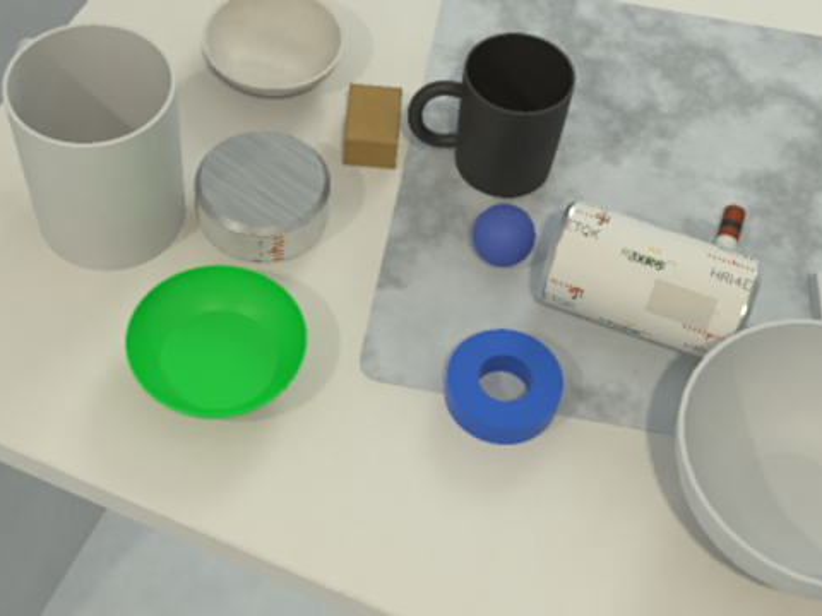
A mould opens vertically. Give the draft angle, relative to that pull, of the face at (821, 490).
around 90 deg
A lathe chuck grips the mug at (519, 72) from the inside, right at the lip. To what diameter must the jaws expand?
around 6.7 centimeters
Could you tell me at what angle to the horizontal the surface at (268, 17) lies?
around 44 deg
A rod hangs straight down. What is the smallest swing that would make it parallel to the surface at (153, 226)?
around 1 deg
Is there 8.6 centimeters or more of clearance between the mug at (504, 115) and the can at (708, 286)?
no
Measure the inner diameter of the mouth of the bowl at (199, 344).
around 10.3 centimeters
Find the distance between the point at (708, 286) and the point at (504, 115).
around 16.1 centimeters
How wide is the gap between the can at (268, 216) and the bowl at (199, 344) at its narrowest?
around 2.2 centimeters
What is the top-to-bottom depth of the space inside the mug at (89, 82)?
around 11.3 centimeters
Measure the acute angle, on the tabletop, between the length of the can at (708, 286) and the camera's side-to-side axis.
around 21 deg
